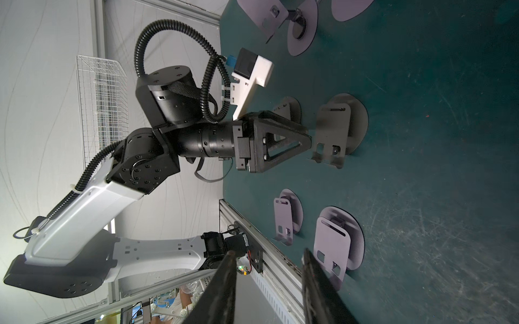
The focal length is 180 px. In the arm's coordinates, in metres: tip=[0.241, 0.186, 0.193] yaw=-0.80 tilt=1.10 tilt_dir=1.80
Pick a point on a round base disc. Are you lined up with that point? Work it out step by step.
Round base disc: at (298, 45)
Going straight down, the gripper lands at: (427, 212)
Error right in the image: about -0.193 m
Error up in the image: about 0.258 m
Image right, in the arm's axes = (cos(yaw), sin(yaw)) = (cos(-0.80), sin(-0.80)) = (0.697, -0.717)
Image up, in the arm's axes = (-sin(yaw), cos(yaw)) = (0.717, 0.697)
Move = error right * image right + error up * image up = -0.193 * (0.697, -0.717) + 0.258 * (0.717, 0.697) = (0.050, 0.318) m
Goal = tip + move = (0.241, 0.186) + (0.050, 0.318) = (0.291, 0.504) m
Length of the move = sqrt(0.050^2 + 0.318^2) = 0.322 m
Lined up (within 0.02 m)? 0.322 >= 0.02, so no
